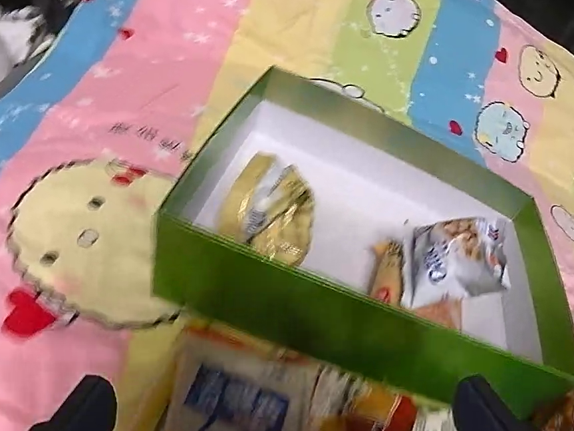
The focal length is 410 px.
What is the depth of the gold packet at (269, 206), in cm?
25.5
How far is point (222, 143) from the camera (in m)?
0.26
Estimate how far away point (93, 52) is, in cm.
33.4
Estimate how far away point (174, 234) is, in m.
0.18
